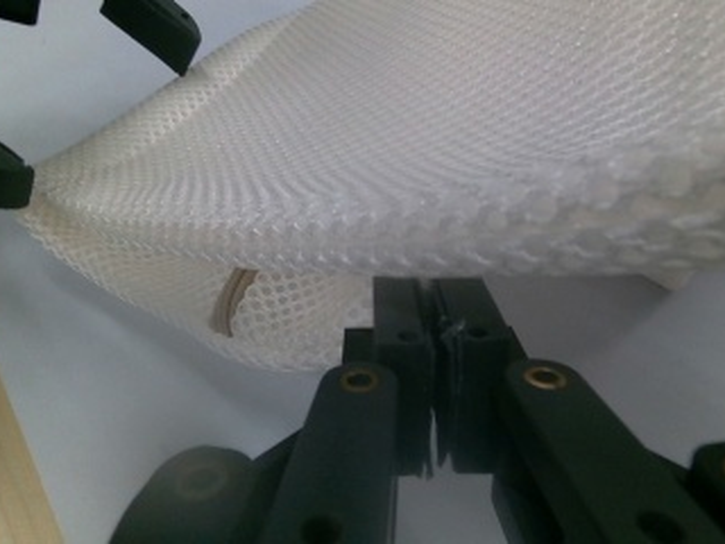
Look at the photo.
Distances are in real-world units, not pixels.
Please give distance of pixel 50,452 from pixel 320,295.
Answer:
11.2 centimetres
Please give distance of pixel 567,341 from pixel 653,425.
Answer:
3.2 centimetres
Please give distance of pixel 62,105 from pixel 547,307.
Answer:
29.8 centimetres
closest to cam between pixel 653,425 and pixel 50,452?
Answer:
pixel 653,425
